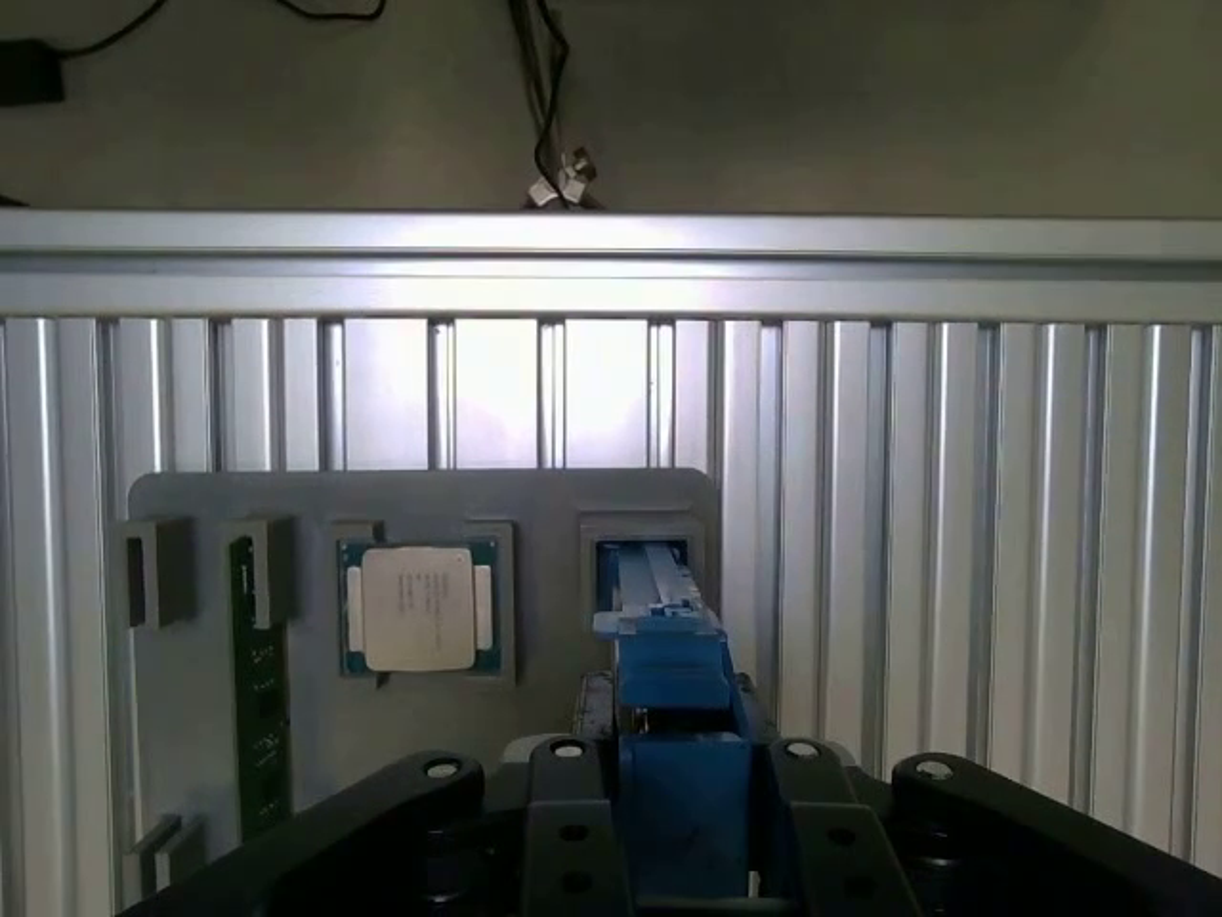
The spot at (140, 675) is 0.0 centimetres above the table.
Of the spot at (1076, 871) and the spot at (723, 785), the spot at (723, 785) is lower.
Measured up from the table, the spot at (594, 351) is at 0.0 centimetres.
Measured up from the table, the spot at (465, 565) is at 1.7 centimetres.
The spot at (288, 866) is 19.1 centimetres above the table.
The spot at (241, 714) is 2.6 centimetres above the table.
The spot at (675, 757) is 16.0 centimetres above the table.
